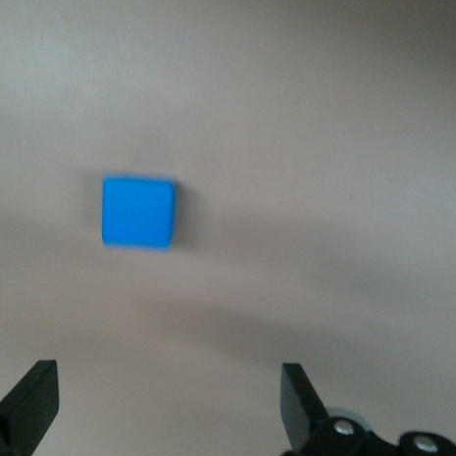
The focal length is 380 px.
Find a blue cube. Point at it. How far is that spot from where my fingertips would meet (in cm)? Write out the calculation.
Where the fingertips would meet: pixel (173, 372), depth ≈ 16.4 cm
Blue cube: pixel (138, 203), depth ≈ 26.7 cm
Forward = object depth - fingertip depth = 26.7 - 16.4 = 10.3 cm
Right of the fingertips ≈ -3.1 cm
Down from the fingertips ≈ -8.1 cm
Total distance = √(forward² + right² + down²) = √(10.3² + (-3.1)² + (-8.1)²) = 13.5 cm
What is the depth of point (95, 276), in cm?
33.3
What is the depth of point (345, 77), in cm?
29.3
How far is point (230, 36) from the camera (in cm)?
28.9
